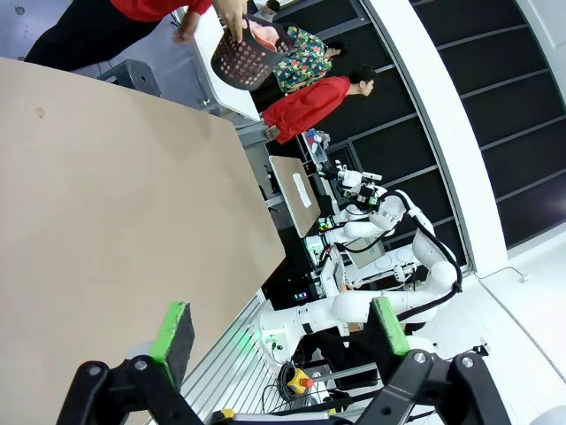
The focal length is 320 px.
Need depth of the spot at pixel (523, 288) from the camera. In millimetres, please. about 3511 millimetres
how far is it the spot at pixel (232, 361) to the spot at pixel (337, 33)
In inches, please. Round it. about 192 inches
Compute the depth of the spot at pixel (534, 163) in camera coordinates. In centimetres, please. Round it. about 386 centimetres
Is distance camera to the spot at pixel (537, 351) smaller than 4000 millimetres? yes
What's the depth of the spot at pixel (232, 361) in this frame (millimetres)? about 898 millimetres
